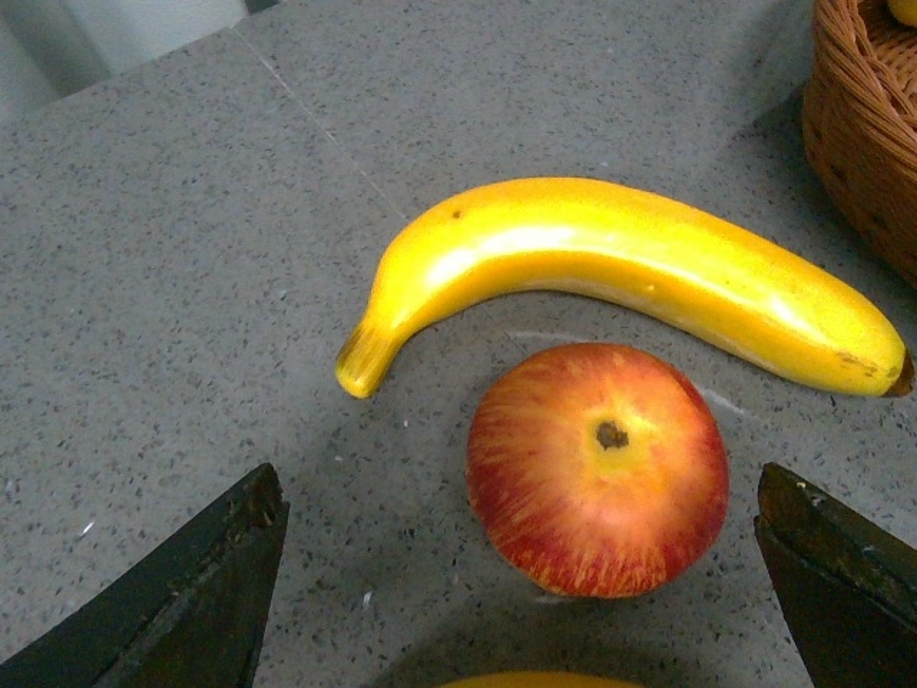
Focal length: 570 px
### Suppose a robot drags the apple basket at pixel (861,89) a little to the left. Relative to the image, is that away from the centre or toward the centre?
toward the centre

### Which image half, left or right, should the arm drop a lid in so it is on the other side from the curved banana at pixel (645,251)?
left

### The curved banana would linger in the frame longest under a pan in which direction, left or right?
right

